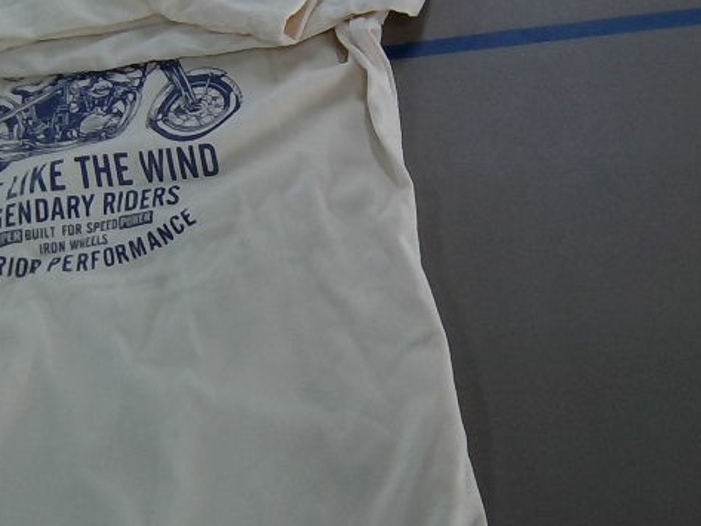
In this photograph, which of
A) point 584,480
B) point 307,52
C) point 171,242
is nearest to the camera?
point 584,480

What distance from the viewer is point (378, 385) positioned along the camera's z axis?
30.2 centimetres

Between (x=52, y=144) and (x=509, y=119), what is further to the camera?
(x=52, y=144)

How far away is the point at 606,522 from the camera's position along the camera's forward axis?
0.895ft

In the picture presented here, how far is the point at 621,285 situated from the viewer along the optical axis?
30.6 cm

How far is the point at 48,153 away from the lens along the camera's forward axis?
37.5 cm

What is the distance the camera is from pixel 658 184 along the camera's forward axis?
320mm

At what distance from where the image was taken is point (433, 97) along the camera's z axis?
1.167 ft

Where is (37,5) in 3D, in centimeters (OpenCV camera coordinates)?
(-18.0, -14.9, 39.9)

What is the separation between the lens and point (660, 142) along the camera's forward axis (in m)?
0.33

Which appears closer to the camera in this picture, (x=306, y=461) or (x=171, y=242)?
(x=306, y=461)

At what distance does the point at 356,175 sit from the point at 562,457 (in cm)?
16.2

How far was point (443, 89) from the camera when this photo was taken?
1.168 feet

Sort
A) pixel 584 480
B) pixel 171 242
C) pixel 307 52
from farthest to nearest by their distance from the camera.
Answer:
pixel 307 52 > pixel 171 242 > pixel 584 480

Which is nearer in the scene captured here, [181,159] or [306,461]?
[306,461]

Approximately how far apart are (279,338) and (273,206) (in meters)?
0.07

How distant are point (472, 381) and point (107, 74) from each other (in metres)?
0.27

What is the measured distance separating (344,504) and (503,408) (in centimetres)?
7.9

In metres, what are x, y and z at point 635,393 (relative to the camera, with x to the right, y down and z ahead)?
(0.121, 0.055, 0.289)

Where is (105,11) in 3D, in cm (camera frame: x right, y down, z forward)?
(-14.2, -14.6, 40.1)

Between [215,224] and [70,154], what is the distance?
0.307ft

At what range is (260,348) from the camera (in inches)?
12.46

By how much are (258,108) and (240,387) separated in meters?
0.15
